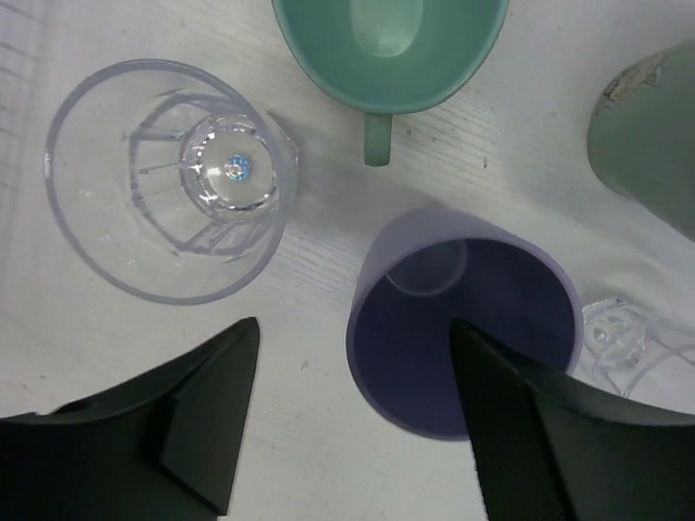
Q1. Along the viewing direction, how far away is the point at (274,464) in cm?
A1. About 29.0 cm

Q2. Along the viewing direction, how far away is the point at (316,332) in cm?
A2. About 25.6 cm

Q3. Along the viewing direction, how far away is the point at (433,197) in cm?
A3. About 22.9 cm

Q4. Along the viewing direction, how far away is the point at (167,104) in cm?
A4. About 21.2 cm

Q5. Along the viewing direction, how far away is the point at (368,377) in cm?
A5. About 14.9 cm

